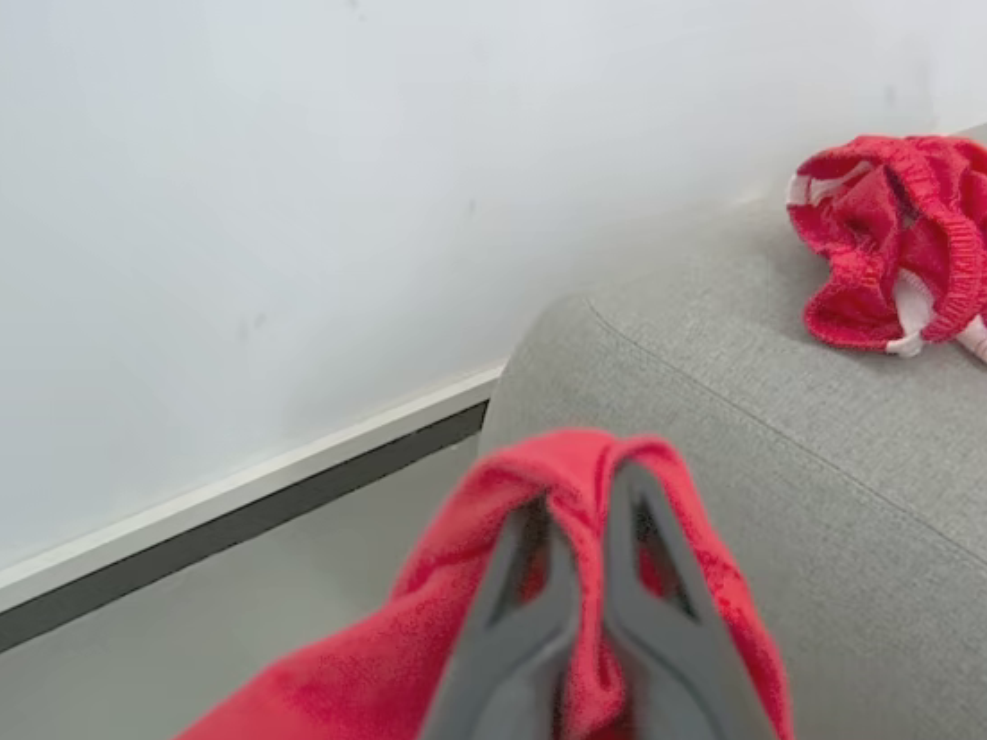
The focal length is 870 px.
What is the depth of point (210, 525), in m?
0.696
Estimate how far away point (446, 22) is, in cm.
62.1
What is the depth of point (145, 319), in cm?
57.2
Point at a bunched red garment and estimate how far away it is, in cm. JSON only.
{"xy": [935, 244], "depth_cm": 43.2}
